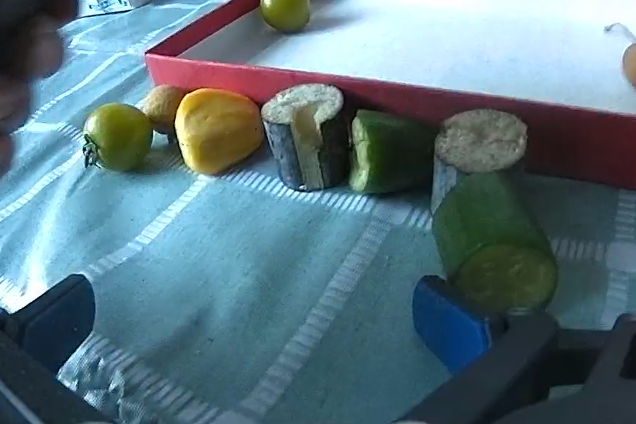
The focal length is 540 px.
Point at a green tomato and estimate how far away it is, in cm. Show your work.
Location: (283, 7)
Opposite edges: (260, 7), (310, 7)
Size in pixels = 310 - 260 = 50 px
Real size ~ 3.4 cm
Distance = focal length * real size / size in pixels = 540 * 3.4 / 50 = 36.7 cm
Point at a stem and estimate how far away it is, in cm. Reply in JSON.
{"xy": [622, 28], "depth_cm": 27.4}
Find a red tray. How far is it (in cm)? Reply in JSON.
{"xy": [634, 138], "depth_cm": 15.7}
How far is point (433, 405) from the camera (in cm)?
6.2
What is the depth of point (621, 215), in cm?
16.5
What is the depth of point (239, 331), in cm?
17.0
